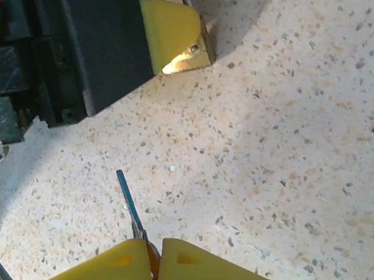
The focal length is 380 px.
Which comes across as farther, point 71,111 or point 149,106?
point 149,106

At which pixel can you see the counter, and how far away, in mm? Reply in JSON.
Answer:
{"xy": [345, 175], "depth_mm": 151}

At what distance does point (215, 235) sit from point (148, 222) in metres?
0.05

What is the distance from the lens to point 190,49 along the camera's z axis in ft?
0.65

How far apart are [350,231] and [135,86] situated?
0.10 meters

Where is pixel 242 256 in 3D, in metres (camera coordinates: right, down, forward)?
(0.024, 0.050, 0.171)

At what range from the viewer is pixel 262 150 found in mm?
176

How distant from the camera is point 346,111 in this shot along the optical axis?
156mm

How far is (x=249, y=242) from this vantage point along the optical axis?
171 mm

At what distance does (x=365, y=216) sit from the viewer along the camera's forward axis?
14.4 cm

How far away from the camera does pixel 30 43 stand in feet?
0.50

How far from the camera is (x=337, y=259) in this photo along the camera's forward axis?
14.7 cm

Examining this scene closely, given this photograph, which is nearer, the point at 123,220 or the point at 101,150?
the point at 123,220

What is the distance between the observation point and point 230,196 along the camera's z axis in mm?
182

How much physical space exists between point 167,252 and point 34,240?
0.780 ft

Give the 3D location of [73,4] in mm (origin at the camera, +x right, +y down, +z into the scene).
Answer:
(-46, -55, 149)
